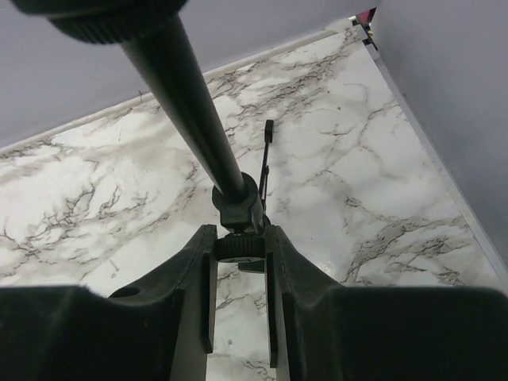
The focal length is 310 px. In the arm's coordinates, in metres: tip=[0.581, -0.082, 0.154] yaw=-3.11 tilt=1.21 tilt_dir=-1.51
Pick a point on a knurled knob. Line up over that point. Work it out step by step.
Knurled knob: pixel (240, 249)
Where the gripper would land: (243, 233)
Gap right in the image ~ 0.002 m
Gap up in the image ~ -0.011 m
Image right, in the arm's axes = (cos(yaw), sin(yaw)) = (cos(-3.11), sin(-3.11)) = (-1.000, -0.032)
Image up, in the arm's axes = (-sin(yaw), cos(yaw)) = (0.032, -1.000)
Move = gap right * image right + gap up * image up = 0.002 * (-1.000, -0.032) + (-0.011) * (0.032, -1.000) = (-0.002, 0.011) m
Goal = tip + move = (0.581, -0.082) + (-0.002, 0.011) = (0.579, -0.071) m
Distance to move = sqrt((-0.002)**2 + 0.011**2) = 0.011 m
Lined up before the move (within 0.02 m)? 0.011 < 0.02, so yes
